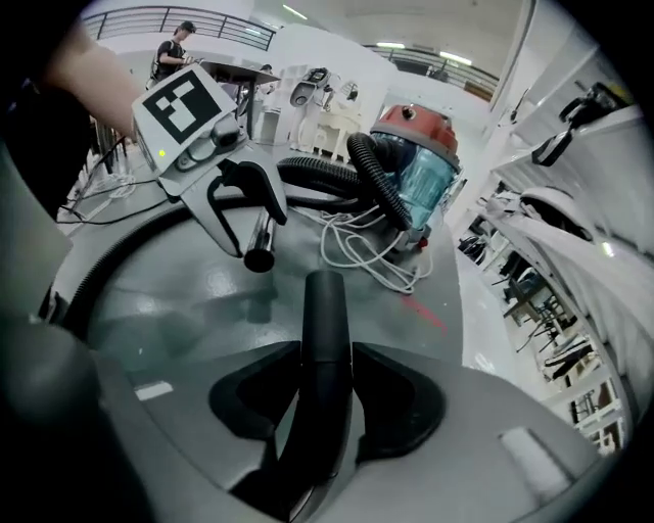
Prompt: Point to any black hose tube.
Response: (325, 307)

